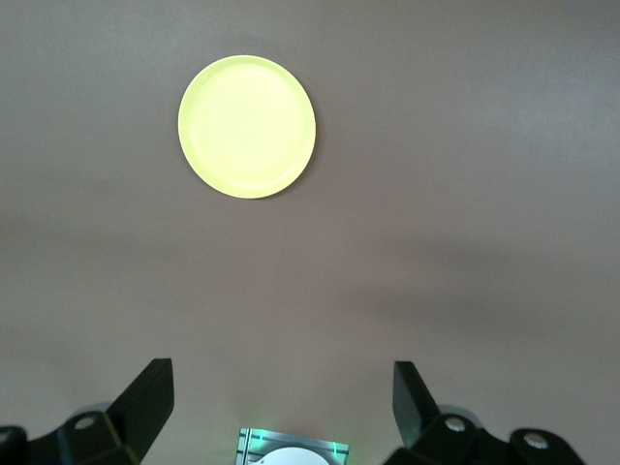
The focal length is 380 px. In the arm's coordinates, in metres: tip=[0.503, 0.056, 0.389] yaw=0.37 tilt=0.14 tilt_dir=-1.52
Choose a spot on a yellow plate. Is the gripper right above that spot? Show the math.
Yellow plate: pixel (246, 115)
Where the gripper would land: (314, 209)
Error right in the image ≈ -0.090 m
Error up in the image ≈ 0.129 m
Image right, in the arm's axes = (cos(yaw), sin(yaw)) = (cos(0.37), sin(0.37)) = (0.932, 0.362)
Image up, in the arm's axes = (-sin(yaw), cos(yaw)) = (-0.362, 0.932)
Move = error right × image right + error up × image up = -0.090 × (0.932, 0.362) + 0.129 × (-0.362, 0.932) = (-0.131, 0.088) m
Target = tip + move = (0.503, 0.056) + (-0.131, 0.088) = (0.372, 0.144) m
Length of the move = √((-0.131)² + 0.088²) = 0.158 m
Lined up (within 0.02 m)? 0.158 ≥ 0.02, so no
